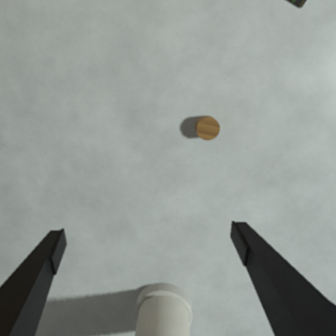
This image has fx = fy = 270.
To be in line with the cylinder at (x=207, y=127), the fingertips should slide 81 mm right.
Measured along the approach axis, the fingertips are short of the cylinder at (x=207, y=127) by 243 mm.
